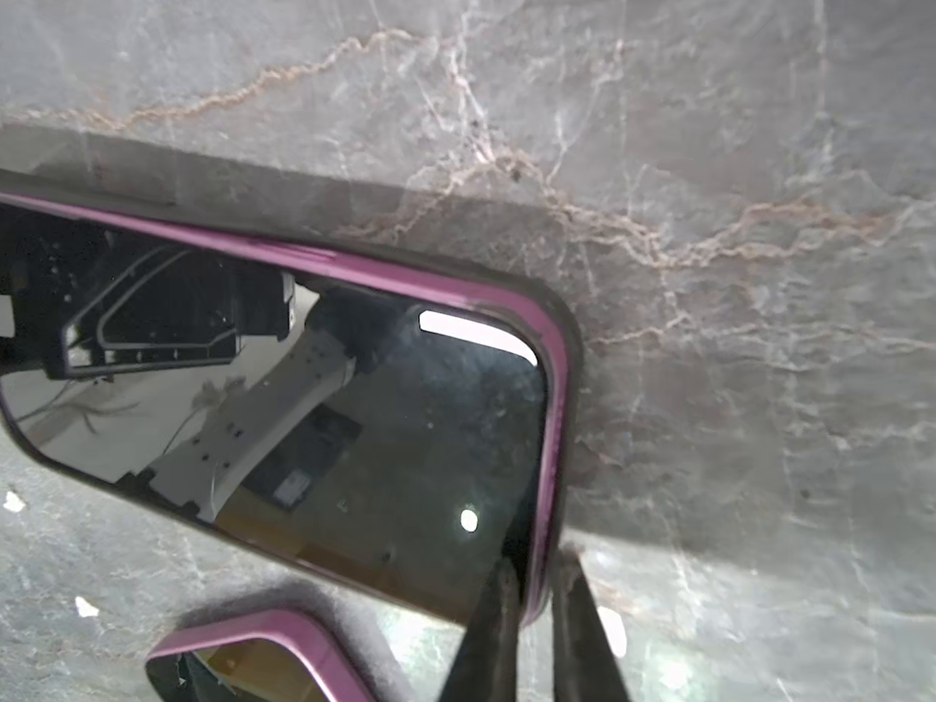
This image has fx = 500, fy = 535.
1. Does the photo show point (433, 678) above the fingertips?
No.
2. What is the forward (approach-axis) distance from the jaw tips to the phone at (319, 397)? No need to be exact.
Around 0.02m to go.
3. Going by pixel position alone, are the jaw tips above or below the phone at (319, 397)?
The jaw tips appear below the phone at (319, 397) in the picture.
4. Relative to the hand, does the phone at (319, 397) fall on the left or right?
That's left.
